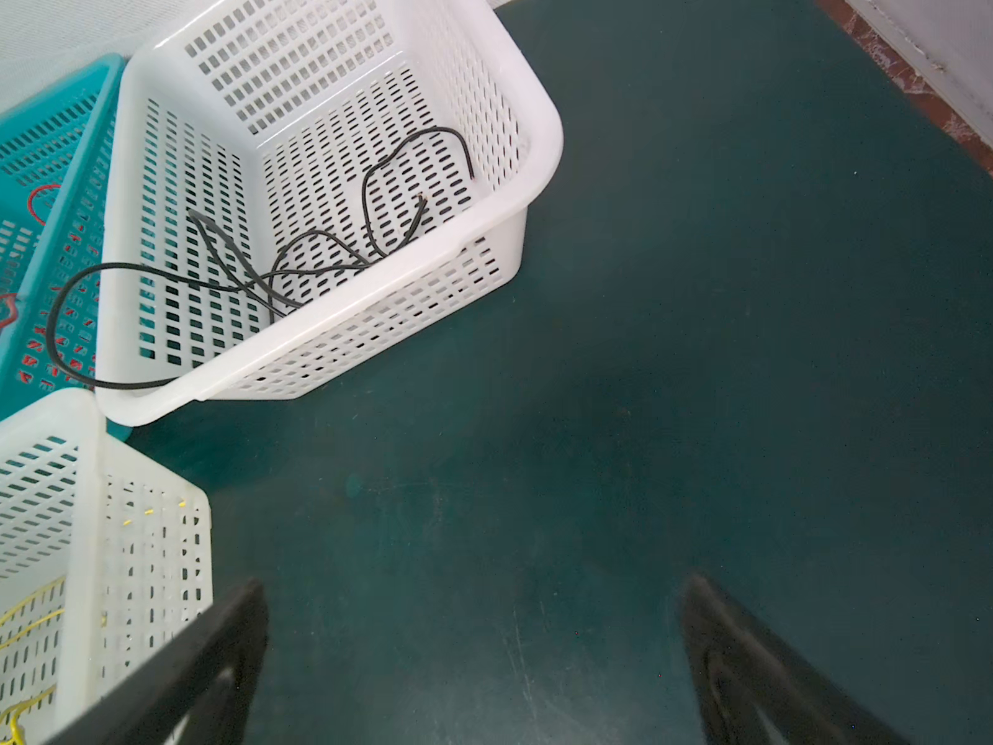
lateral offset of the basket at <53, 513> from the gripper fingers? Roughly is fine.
Left: 278 mm
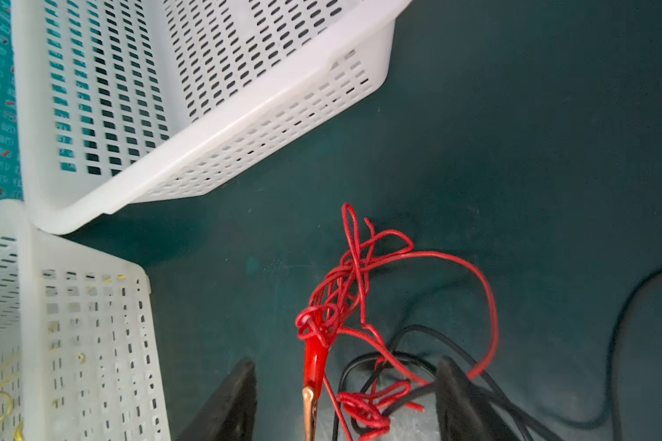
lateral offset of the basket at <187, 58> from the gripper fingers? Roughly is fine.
Left: 155 mm
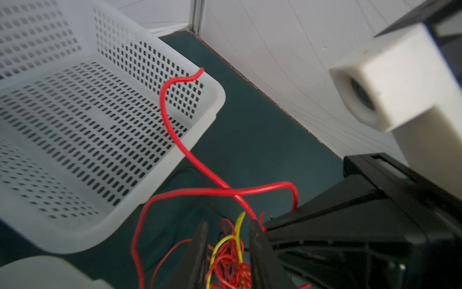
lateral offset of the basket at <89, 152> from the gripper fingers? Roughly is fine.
Left: 219 mm
